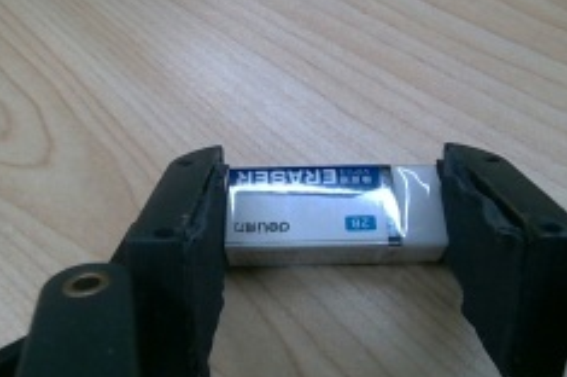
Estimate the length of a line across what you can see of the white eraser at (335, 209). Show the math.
Actual span ≈ 1.6 cm
Edge pixels: (335, 168), (337, 262)
Apparent span = √((337 - 335)² + (262 - 168)²) = 94 px
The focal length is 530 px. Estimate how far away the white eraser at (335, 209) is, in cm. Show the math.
Distance from the camera = focal length · actual span / apparent span = 530 · 1.6 / 94 = 9.0 cm
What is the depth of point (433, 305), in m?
0.10
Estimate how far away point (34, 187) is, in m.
0.12
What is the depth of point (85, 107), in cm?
12.9
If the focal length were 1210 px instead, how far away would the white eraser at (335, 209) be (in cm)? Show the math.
Distance from the camera = focal length · actual span / apparent span = 1210 · 1.6 / 94 = 20.6 cm
